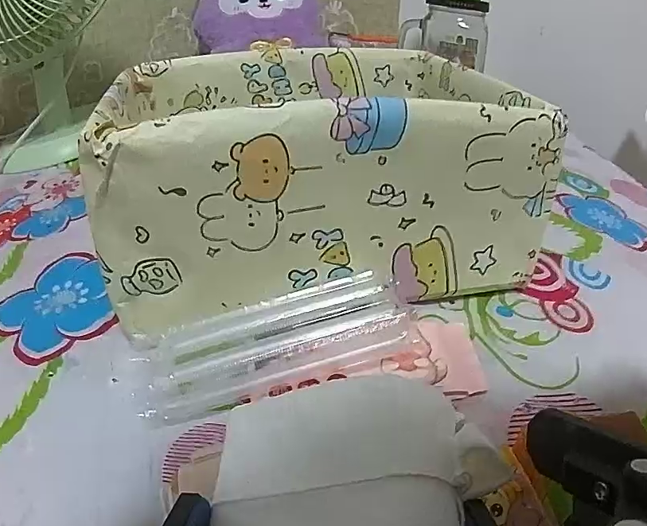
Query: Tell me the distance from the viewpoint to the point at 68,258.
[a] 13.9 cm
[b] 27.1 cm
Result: b
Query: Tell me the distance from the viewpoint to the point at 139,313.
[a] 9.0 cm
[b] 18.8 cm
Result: b
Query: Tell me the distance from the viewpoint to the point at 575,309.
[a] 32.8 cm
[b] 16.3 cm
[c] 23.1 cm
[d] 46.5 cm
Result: c
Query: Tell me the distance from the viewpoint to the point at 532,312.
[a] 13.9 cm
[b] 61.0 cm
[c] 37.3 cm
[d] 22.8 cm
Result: d
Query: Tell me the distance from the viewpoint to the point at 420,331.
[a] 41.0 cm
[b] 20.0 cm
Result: b
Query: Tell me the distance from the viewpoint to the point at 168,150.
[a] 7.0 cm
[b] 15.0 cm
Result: b
